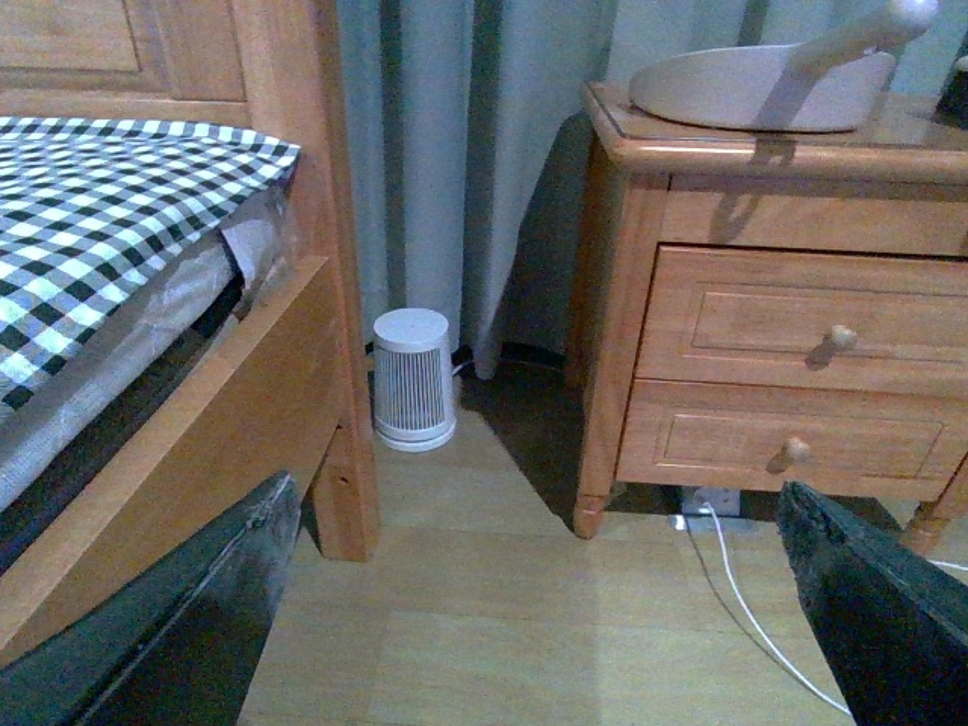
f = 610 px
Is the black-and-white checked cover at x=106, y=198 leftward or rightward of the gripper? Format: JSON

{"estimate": "left"}

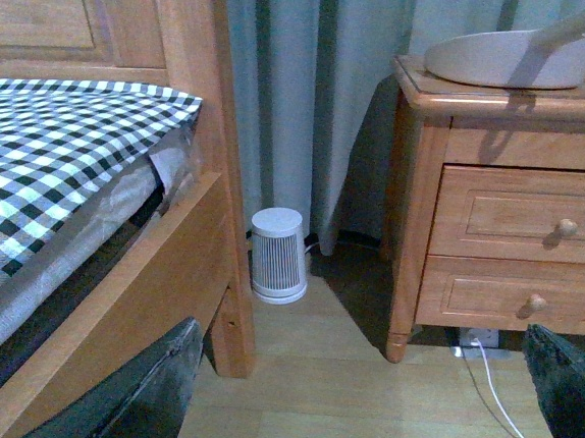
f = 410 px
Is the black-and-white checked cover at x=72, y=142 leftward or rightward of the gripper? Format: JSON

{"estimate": "left"}

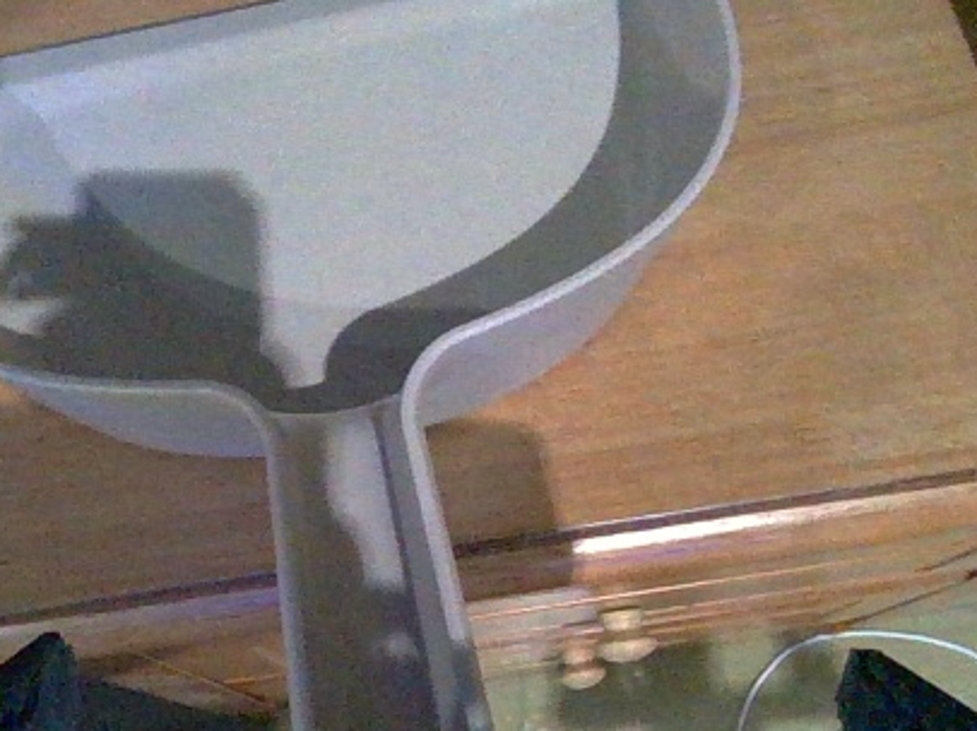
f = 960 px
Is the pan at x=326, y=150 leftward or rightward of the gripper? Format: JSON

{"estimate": "left"}

